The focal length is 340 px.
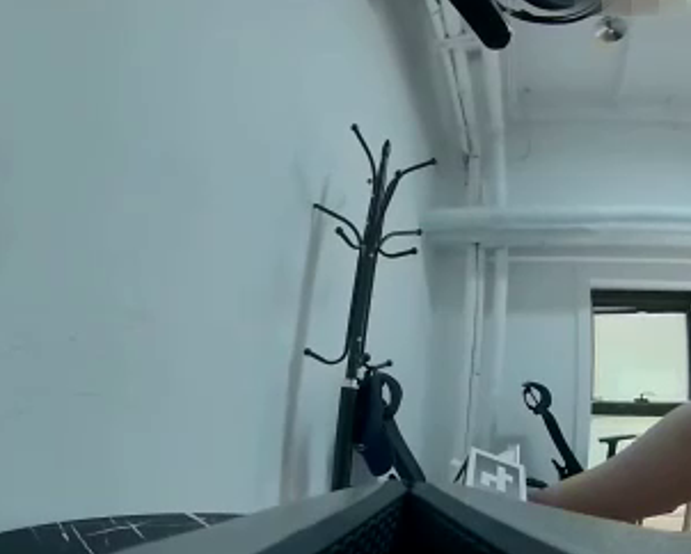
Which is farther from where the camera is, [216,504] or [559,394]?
[559,394]

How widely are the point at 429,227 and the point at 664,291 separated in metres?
1.900

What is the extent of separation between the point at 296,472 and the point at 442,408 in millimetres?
1543

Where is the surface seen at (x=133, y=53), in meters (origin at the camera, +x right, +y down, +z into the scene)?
(-0.398, -0.409, 0.555)

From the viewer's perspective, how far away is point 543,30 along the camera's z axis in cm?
190.8

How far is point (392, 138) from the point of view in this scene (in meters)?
1.738

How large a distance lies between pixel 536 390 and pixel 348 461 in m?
1.398

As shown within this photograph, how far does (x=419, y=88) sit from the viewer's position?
2.192 metres

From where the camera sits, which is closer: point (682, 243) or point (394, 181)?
point (394, 181)

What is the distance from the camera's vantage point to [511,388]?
208.7 centimetres

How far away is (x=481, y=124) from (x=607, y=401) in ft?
7.391

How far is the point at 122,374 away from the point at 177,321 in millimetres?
148

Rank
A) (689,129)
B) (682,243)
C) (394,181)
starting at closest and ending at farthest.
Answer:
(394,181), (682,243), (689,129)

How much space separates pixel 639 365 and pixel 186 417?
281.8cm

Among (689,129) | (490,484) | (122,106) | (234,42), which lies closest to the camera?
(490,484)

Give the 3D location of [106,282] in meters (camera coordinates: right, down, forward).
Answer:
(-0.401, 0.002, 0.541)

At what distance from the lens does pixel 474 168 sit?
7.886 ft

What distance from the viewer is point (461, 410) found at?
202.1 cm

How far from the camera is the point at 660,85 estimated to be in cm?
184.2

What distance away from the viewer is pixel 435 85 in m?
2.452

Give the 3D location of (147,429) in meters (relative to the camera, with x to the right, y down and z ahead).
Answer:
(-0.375, 0.269, 0.577)

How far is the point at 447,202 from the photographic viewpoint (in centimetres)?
247.8

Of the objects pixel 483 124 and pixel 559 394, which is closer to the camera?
pixel 559 394
